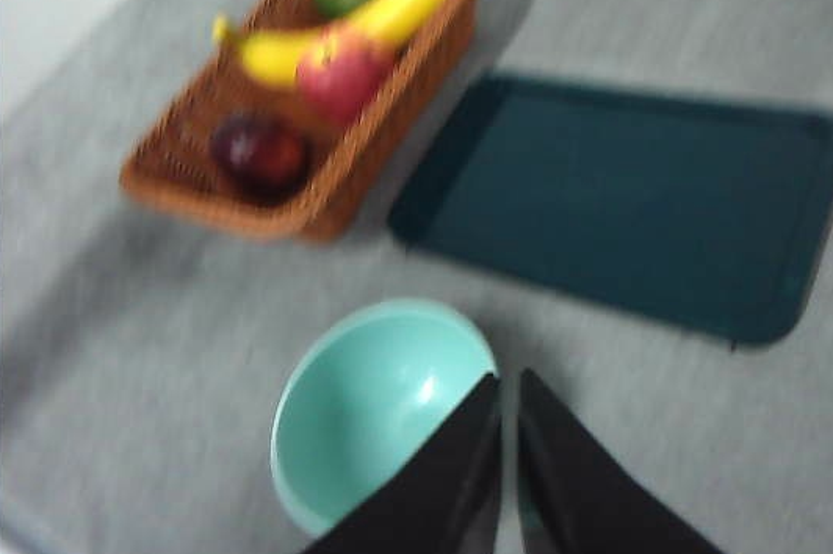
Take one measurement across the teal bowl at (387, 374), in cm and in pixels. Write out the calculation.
True size ~ 12.5 cm
Edge pixels: (276, 487), (453, 310)
Size in the image = sqrt((453 - 276)**2 + (487 - 310)**2) = 250 px
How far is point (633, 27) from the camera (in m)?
0.52
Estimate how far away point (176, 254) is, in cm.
54.0
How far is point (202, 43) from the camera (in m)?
0.70
